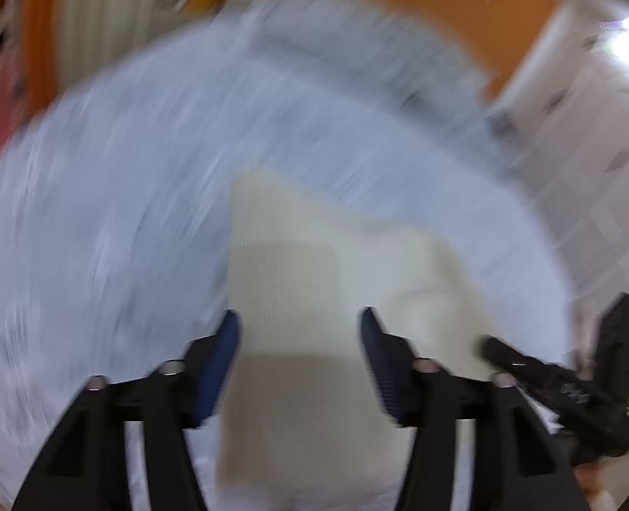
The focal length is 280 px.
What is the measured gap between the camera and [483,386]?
70 millimetres

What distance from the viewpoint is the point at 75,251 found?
0.679 feet

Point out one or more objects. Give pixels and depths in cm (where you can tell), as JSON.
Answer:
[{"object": "cream small garment", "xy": [299, 264]}, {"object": "pale bluish-white sheet", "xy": [98, 219], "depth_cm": 23.7}]

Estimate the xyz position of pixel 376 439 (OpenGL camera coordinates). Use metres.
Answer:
(0.059, -0.170, -0.209)

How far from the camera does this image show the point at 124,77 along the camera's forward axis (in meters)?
0.41

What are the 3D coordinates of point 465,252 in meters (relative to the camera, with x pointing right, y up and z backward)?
(0.316, 0.002, -0.514)

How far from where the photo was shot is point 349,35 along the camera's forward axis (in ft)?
3.25

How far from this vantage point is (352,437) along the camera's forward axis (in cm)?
20.4

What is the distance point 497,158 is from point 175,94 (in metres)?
1.30

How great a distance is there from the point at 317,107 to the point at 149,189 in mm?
491

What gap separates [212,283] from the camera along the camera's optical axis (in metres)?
0.27

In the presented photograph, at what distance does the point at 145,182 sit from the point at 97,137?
0.14m

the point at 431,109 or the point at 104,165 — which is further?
the point at 431,109

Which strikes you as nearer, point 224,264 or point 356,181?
point 224,264

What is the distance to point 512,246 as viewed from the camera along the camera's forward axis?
68.8cm

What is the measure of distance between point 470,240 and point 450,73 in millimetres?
1397

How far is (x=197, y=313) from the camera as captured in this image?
0.790 ft

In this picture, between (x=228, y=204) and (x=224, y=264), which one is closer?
(x=224, y=264)
